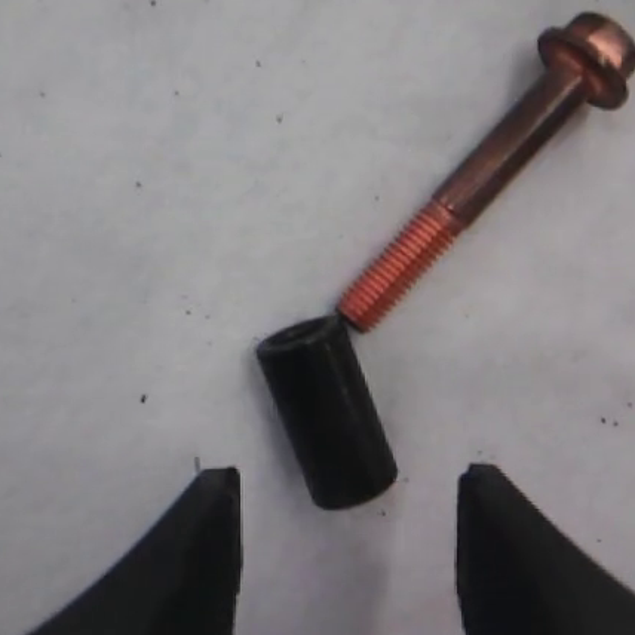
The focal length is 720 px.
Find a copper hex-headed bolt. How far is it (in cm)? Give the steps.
Location: (589, 55)
Opposite edges: (339, 311), (623, 28)
Size in pixels = √((623 - 339)² + (311 - 28)²) = 401 px
True size ≈ 7.8 cm
Depth = focal length · true size / size in pixels = 720 · 7.8 / 401 = 14.0 cm
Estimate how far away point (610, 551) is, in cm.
17.9
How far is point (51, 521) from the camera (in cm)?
15.6
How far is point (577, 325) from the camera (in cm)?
16.7
